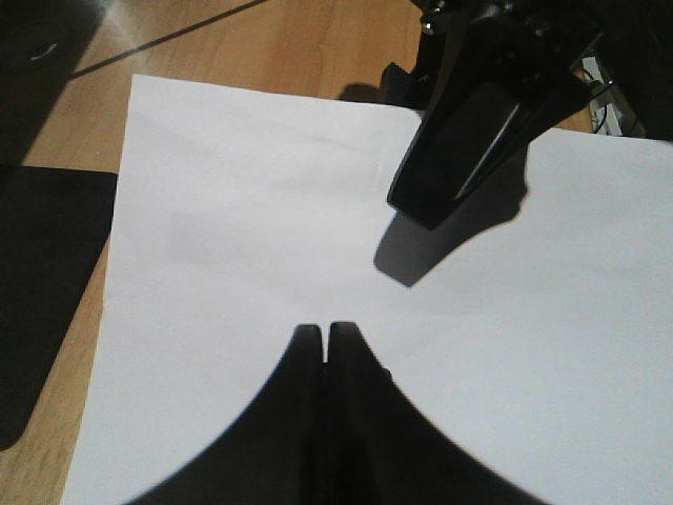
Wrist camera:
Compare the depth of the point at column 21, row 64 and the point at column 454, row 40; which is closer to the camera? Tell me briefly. The point at column 454, row 40 is closer to the camera.
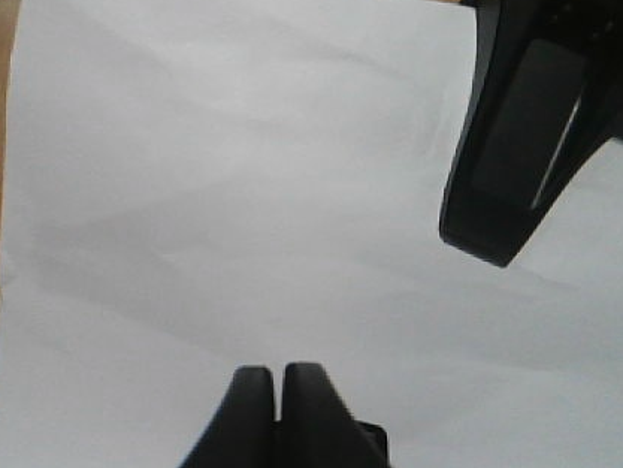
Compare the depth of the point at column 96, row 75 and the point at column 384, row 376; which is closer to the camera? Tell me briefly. The point at column 384, row 376 is closer to the camera.
